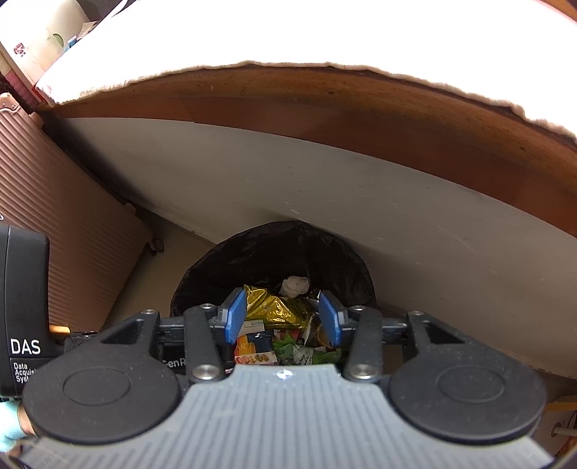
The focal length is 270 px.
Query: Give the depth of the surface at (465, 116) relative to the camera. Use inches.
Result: 3.3
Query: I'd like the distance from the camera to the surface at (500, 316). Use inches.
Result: 11.6
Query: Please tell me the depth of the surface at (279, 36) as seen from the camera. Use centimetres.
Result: 12.0
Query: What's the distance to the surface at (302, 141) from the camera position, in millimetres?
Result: 214
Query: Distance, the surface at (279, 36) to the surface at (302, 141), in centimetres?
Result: 10.1
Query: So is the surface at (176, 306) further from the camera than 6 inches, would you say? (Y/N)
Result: Y.
